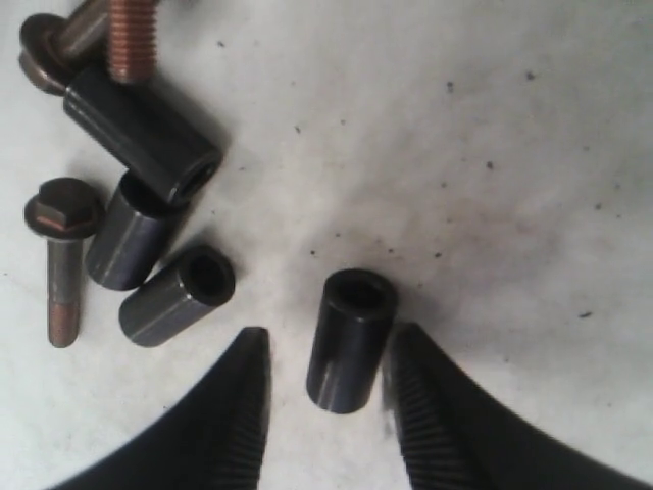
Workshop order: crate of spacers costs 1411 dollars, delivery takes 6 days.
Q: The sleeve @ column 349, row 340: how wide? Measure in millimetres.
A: ~18 millimetres.
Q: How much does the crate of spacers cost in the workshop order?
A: The crate of spacers costs 1411 dollars.
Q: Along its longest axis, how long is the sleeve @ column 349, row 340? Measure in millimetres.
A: ~37 millimetres.
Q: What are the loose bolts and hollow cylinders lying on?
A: A pale, speckled surface
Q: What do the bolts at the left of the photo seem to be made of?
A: They seem to be made of metal.
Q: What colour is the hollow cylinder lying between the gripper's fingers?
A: Black
